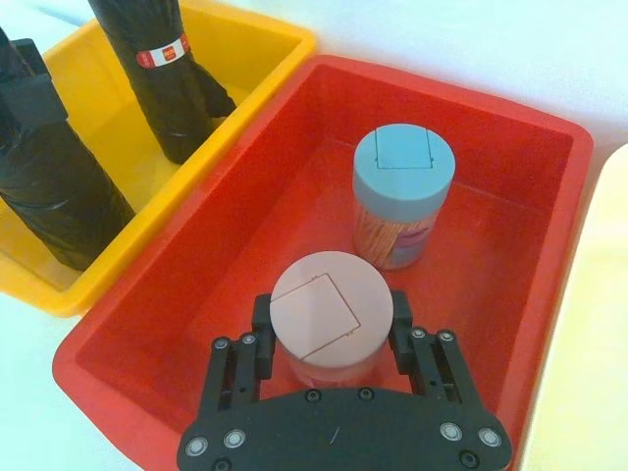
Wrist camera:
Calculate the distance from the surface at 82,368 to the surface at 237,408.
A. 37 cm B. 9 cm C. 76 cm D. 18 cm
B. 9 cm

What's the camera depth reading for the surface at 78,67?
A. 62 cm B. 30 cm
B. 30 cm

What depth would a depth sensor at the camera report for the surface at 550,261?
A. 34 cm B. 66 cm C. 17 cm
C. 17 cm

From where this photo was taken, how far away is the surface at 82,368?
A. 33 cm B. 67 cm C. 16 cm D. 139 cm
C. 16 cm

